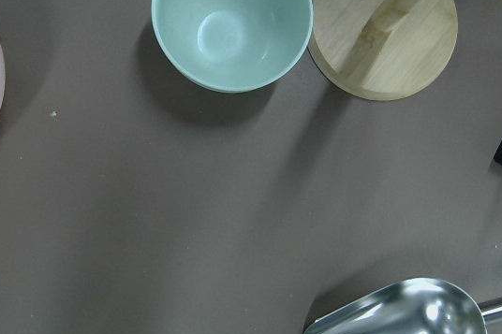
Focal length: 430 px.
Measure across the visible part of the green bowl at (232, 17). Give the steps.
Real size ≈ 13.1 cm
Edge pixels: (153, 24), (311, 24)
Apparent size = 311 − 153 = 158 px
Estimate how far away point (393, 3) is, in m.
0.367
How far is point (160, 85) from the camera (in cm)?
40.4
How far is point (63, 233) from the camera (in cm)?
38.8
